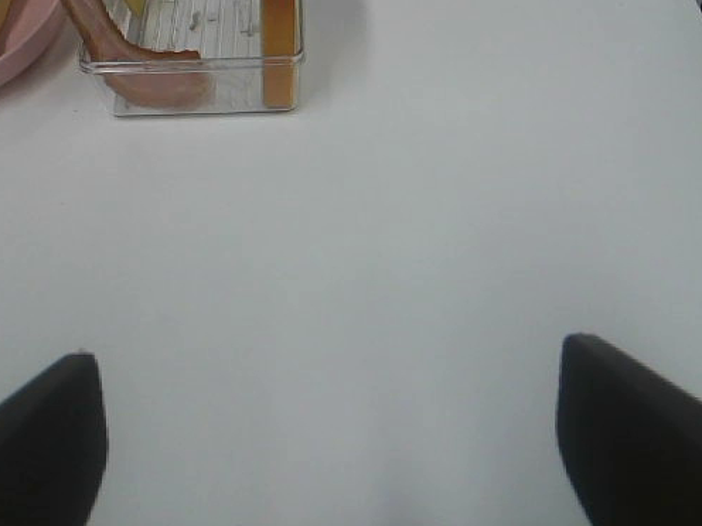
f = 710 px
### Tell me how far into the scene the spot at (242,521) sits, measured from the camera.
Estimated at 0.323 meters.

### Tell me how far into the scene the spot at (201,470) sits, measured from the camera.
Estimated at 0.333 meters.

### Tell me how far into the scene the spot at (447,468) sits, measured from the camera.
Estimated at 0.338 meters.

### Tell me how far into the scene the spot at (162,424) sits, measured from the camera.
Estimated at 0.343 meters.

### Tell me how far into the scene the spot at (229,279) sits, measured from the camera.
Estimated at 0.386 meters.

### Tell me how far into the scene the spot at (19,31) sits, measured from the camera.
Estimated at 0.474 meters.

